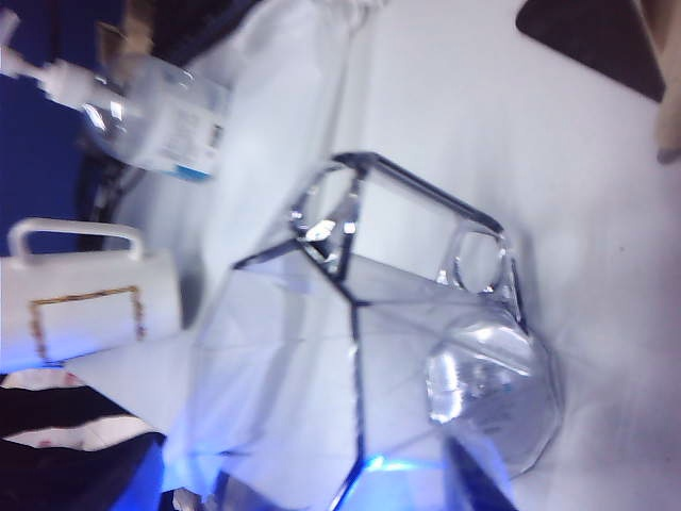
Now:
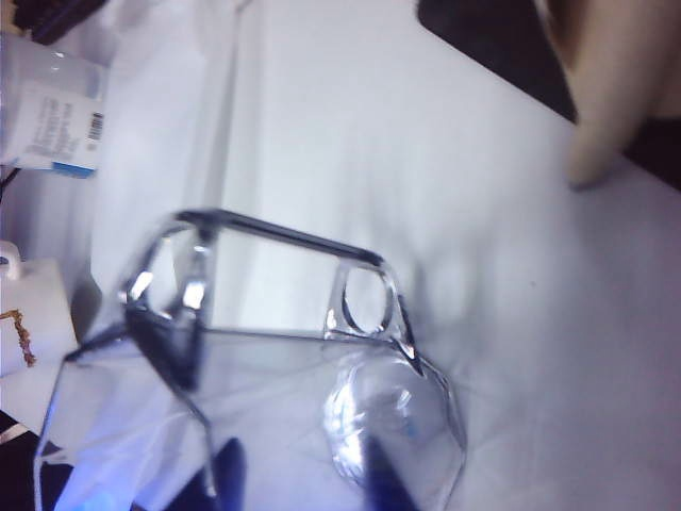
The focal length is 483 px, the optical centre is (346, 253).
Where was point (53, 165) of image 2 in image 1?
[177, 168]
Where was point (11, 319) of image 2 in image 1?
[128, 294]
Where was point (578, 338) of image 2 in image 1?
[676, 301]
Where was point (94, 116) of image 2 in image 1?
[215, 127]
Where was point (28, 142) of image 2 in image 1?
[161, 146]
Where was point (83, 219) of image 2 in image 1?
[194, 220]
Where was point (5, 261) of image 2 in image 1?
[131, 242]
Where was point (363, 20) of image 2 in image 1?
[470, 32]
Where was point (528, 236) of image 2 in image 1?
[627, 211]
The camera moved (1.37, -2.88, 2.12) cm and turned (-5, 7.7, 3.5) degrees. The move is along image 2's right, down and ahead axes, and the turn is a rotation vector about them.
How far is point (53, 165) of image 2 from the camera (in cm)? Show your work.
Match in image 1: (177, 168)
Lens distortion: small
Corrected for the turn = (177, 168) rotated by (5, -7.7, -3.5) degrees = (89, 131)
Parallax in x = 89 - 53 = 36 px
Pixels from centre = 89 - 346 = -257 px
Depth = (focal length × move right - pixels from centre × move ahead) / parallax = (483 × 1.37 - (-257) × 2.12) / 36 = (661.71 - (-544.84)) / 36 = 1206.55 / 36 = 33.5 cm
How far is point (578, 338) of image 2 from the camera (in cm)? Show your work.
Match in image 1: (676, 301)
Lens distortion: small
Corrected for the turn = (676, 301) rotated by (5, -7.7, -3.5) degrees = (588, 240)
Parallax in y = 240 - 338 = -98 px
Pixels from centre = 240 - 253 = -13 px
Depth = (focal length × move down - pixels from centre × move ahead) / parallax = (483 × (-2.88) - (-13) × 2.12) / (-98) = (-1391.04 - (-27.56)) / (-98) = -1363.48 / (-98) = 13.9 cm
